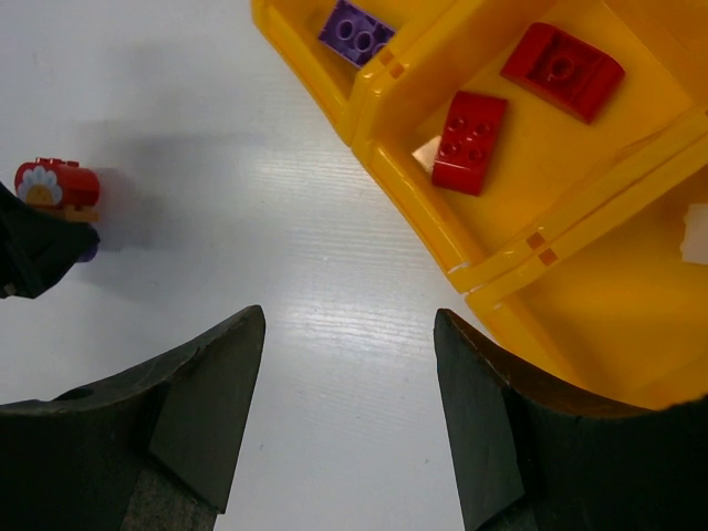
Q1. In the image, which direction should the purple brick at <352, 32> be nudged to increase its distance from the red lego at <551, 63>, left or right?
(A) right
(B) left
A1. (B)

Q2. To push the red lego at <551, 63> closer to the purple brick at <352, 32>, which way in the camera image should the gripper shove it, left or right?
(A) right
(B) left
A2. (B)

